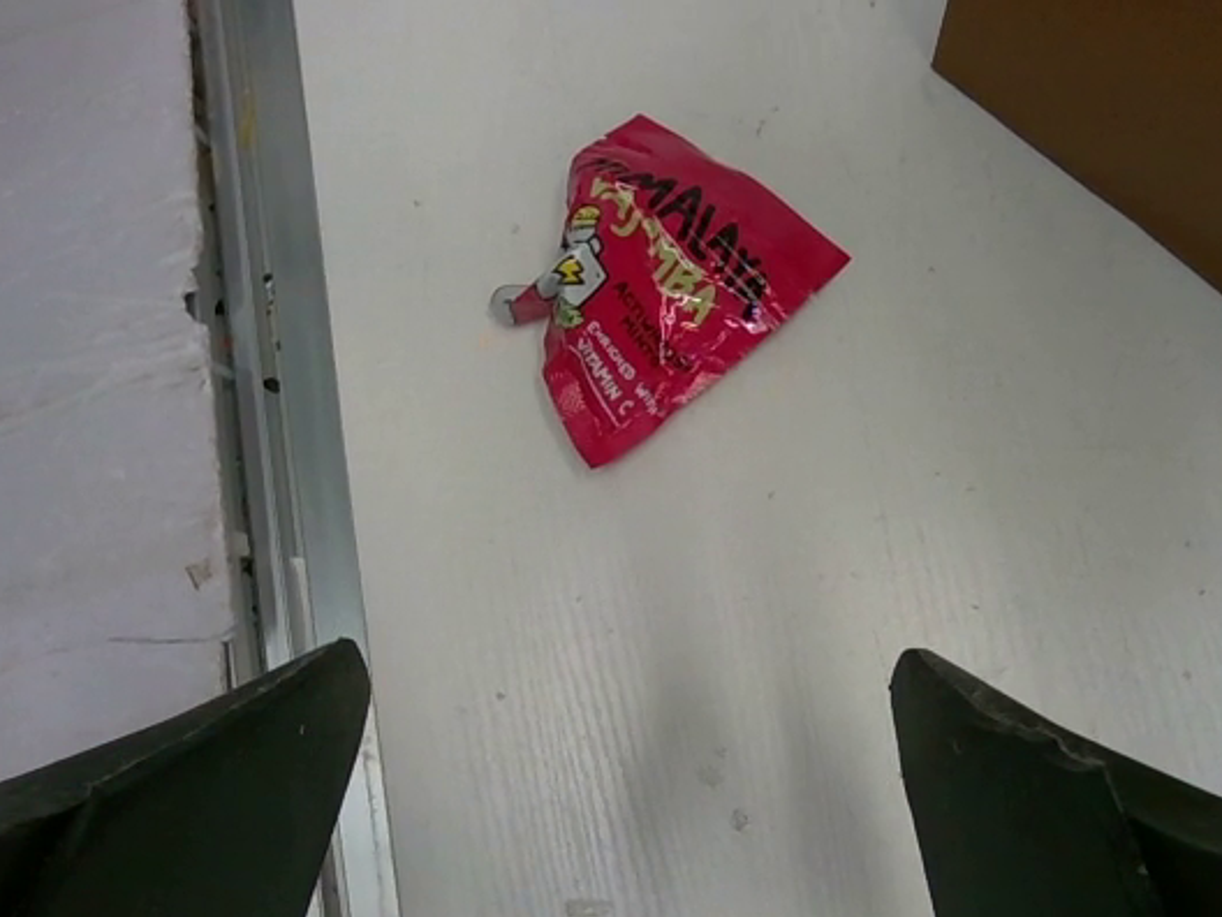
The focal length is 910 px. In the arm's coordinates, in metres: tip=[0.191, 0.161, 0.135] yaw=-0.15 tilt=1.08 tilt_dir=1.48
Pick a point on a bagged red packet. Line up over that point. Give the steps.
Bagged red packet: pixel (688, 265)
Spot straight below the gripper: (693, 703)
Gap right in the picture ≈ 0.001 m
Gap up in the picture ≈ 0.131 m
Picture right, in the arm's axes = (cos(yaw), sin(yaw)) = (cos(-0.15), sin(-0.15)) = (0.989, -0.149)
Picture up, in the arm's axes = (-sin(yaw), cos(yaw)) = (0.149, 0.989)
Move = gap right × picture right + gap up × picture up = 0.001 × (0.989, -0.149) + 0.131 × (0.149, 0.989) = (0.021, 0.129) m
Goal = tip + move = (0.191, 0.161) + (0.021, 0.129) = (0.212, 0.290) m
Length of the move = √(0.021² + 0.129²) = 0.131 m
Lined up to begin with (within 0.02 m)? 0.131 ≥ 0.02, so no
